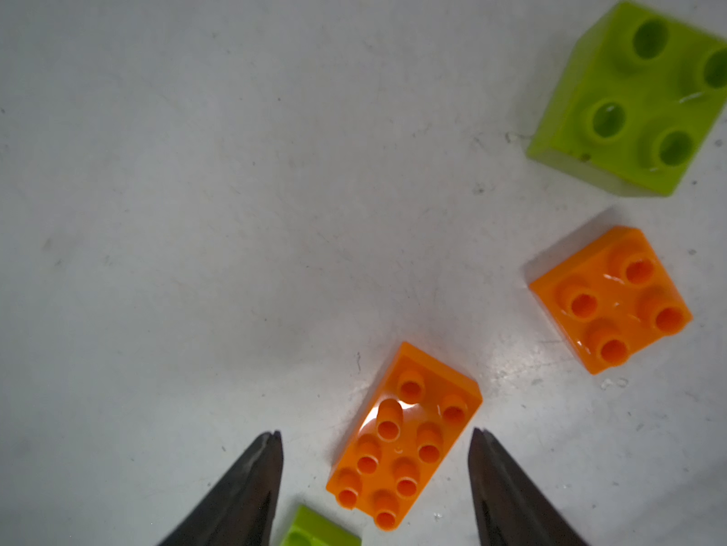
**Question:** How much farther away does point column 18, row 462 sit than point column 638, row 162? In meters, please.
**Answer:** 0.090

**Question:** Which is closer: point column 18, row 343, point column 526, row 262?
**Answer:** point column 526, row 262

**Question:** how far between point column 178, row 187 and point column 352, row 267
In meters, please.
**Answer:** 0.070

**Question:** Give the depth of point column 352, row 267 relative to the camera. In meters, please.
**Answer:** 0.111

**Question:** Would you say point column 178, row 187 lies more than 0.09m from where the camera is? Yes or no?
**Answer:** yes

**Question:** What distance is point column 674, row 422 from the camera at? In meters, please.
**Answer:** 0.100

